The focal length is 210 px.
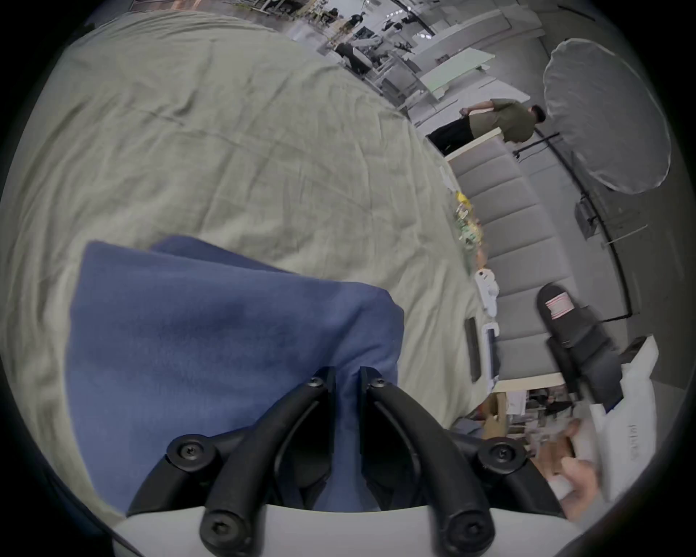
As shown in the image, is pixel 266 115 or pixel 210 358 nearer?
pixel 210 358

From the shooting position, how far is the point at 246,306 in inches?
4.43

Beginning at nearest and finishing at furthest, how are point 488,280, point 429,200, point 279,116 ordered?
point 279,116, point 429,200, point 488,280

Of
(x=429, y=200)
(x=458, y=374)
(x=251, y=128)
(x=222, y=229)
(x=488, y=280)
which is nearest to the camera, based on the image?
(x=222, y=229)

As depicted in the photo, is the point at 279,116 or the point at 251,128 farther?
the point at 279,116

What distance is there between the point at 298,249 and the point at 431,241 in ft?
0.953

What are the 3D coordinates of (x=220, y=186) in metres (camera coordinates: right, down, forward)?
(-0.107, -0.079, 0.141)

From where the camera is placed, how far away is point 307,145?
0.226 m

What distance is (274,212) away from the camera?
172 millimetres

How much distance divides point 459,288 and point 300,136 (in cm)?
41.3

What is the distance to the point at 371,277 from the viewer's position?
0.762 ft

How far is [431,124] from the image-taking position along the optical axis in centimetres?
236.6

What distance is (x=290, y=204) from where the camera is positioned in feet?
0.610

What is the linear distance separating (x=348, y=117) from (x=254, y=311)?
403mm

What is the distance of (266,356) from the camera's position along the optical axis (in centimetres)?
11.4

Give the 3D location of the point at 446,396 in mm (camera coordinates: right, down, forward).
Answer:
(171, 203, 295)

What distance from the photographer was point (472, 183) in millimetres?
798

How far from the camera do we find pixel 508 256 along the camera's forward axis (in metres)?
0.633

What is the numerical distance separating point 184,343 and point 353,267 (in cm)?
17.0

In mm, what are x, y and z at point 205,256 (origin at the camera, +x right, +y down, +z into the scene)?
(-94, -15, 115)

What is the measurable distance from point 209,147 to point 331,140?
0.602ft

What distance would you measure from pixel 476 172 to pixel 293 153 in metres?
0.972
